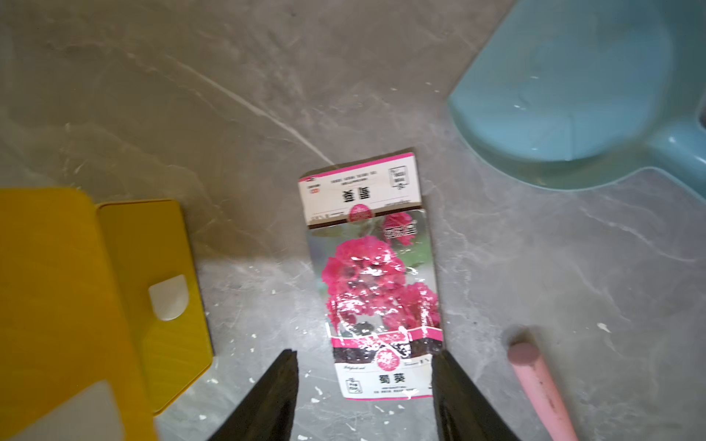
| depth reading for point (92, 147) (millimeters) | 292 |
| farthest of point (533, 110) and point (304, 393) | point (304, 393) |
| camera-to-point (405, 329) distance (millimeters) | 237 |
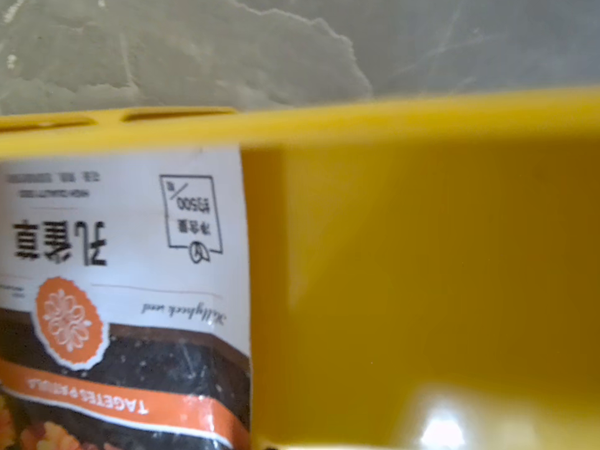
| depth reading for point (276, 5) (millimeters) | 153 |
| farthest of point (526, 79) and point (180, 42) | point (180, 42) |
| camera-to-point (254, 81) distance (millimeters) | 162 |
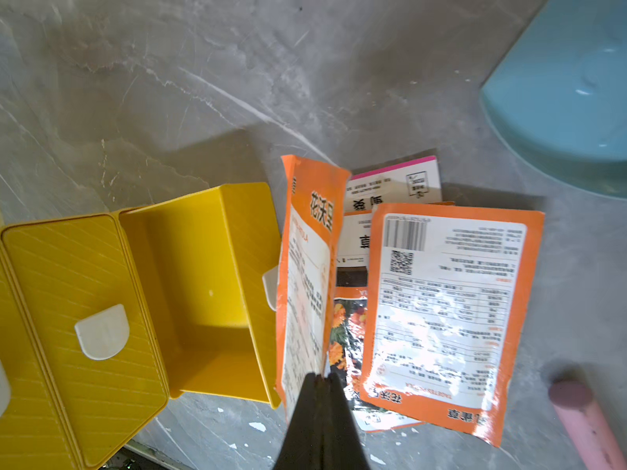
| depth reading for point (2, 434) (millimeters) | 174 |
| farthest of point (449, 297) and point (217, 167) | point (217, 167) |
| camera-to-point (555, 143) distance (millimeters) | 170 |
